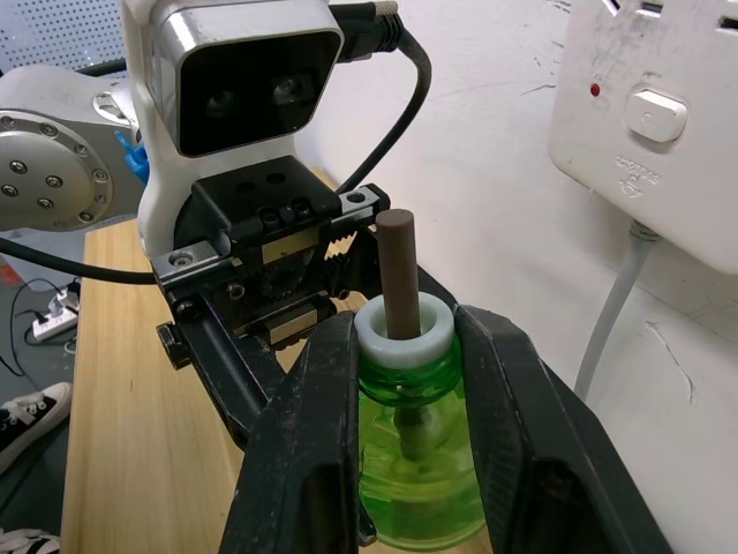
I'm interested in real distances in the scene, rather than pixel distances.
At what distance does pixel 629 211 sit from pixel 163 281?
0.499ft

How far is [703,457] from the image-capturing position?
206 mm

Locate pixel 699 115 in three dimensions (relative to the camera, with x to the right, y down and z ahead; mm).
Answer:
(93, -45, 124)

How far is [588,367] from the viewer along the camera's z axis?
244mm

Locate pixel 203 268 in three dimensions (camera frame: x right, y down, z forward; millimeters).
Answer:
(-43, -2, 116)

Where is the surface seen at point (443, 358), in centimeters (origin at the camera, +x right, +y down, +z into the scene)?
(1.5, 1.6, 9.1)

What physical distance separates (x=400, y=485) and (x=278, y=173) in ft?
0.307

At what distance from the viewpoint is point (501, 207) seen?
0.944 ft

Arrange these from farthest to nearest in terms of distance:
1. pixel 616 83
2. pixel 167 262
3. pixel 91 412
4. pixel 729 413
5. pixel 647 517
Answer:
1. pixel 91 412
2. pixel 729 413
3. pixel 616 83
4. pixel 167 262
5. pixel 647 517

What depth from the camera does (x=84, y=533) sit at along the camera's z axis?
249 millimetres

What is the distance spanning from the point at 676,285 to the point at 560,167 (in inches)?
2.82

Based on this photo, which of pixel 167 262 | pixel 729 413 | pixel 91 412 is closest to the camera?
pixel 167 262

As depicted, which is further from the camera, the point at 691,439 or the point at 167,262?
the point at 691,439

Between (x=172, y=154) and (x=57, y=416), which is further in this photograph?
(x=57, y=416)

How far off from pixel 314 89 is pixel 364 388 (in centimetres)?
8.3

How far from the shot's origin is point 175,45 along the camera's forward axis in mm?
92

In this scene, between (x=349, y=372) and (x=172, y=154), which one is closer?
(x=349, y=372)

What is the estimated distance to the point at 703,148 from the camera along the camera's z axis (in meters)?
0.126

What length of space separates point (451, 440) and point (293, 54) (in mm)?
97

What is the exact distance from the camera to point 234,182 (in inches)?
5.19

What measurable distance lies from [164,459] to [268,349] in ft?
0.701

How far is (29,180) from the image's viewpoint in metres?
0.170

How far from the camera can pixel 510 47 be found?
235 millimetres
